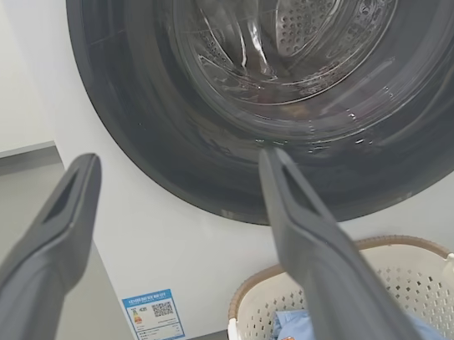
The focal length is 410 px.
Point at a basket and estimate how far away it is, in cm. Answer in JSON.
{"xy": [415, 265], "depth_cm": 53.1}
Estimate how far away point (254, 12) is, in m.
0.45
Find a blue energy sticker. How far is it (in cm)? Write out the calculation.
Position in the image: (150, 309)
Endpoints: (132, 325), (176, 311)
Apparent span = √((176 − 132)² + (325 − 311)²) = 46 px
Real span ≈ 6.5 cm
Depth = focal length × real span ÷ apparent span = 410 × 6.5 ÷ 46 = 57.9 cm
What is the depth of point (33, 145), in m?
1.15
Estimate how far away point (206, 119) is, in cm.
44.8
